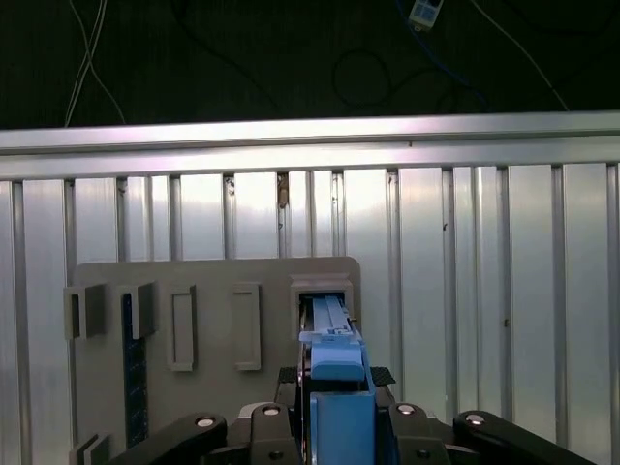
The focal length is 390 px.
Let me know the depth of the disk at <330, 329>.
15.6 cm
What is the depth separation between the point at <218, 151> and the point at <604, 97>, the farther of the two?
78.6 cm
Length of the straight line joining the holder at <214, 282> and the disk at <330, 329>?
13.8 cm
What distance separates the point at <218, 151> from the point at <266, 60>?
93.1 cm
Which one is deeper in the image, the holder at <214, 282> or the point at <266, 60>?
The point at <266, 60>
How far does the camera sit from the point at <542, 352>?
27.6 cm
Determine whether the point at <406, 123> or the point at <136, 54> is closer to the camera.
The point at <406, 123>
